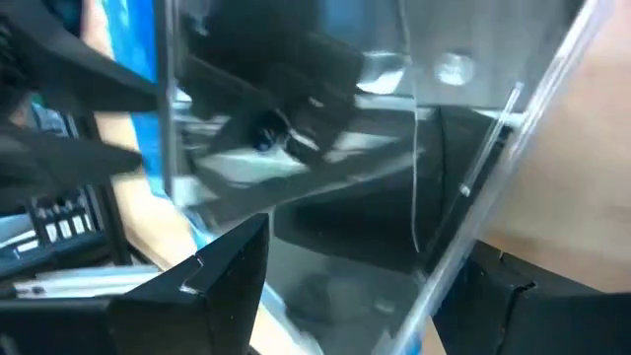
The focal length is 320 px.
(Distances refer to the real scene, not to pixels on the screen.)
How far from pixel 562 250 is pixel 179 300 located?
0.098 meters

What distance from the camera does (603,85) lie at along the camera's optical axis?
74mm

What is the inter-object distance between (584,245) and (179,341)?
3.90 inches

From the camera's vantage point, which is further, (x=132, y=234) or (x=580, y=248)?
(x=132, y=234)

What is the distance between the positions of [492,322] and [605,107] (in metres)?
0.057

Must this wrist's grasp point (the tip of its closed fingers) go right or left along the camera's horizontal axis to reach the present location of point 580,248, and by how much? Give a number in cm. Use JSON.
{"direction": "right", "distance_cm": 6.1}

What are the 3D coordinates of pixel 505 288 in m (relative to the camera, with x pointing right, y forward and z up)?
(0.038, 0.064, -0.022)

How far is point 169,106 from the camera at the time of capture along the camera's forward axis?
147 millimetres

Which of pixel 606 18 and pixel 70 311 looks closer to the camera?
pixel 70 311

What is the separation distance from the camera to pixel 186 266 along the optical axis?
0.221 ft

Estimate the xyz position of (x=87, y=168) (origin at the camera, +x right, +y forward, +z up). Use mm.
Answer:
(-93, 130, 4)

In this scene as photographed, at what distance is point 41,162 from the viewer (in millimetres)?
124

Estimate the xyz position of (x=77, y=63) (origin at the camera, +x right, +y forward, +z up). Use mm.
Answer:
(-110, 147, 53)

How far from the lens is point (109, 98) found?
0.520ft

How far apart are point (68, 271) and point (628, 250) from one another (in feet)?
1.474

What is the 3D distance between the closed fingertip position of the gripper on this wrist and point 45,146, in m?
0.121

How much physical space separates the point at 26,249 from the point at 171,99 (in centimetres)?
33.4

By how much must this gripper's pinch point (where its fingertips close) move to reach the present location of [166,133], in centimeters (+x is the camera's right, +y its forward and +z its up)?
(-8.2, 4.4, 4.0)

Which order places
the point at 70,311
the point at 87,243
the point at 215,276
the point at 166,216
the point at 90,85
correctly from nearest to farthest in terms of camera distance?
the point at 70,311, the point at 215,276, the point at 90,85, the point at 166,216, the point at 87,243

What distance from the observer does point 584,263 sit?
0.085 meters

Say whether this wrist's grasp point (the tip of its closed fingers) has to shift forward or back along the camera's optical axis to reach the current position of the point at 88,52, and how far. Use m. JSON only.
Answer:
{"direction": "forward", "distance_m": 0.043}

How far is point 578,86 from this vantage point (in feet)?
0.252

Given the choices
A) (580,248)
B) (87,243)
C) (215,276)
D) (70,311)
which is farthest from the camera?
(87,243)

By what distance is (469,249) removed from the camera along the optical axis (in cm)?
7.9

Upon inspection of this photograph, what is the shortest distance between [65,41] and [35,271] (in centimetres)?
30.8

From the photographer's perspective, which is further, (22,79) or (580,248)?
(22,79)

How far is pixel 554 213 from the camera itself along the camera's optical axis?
0.087 meters
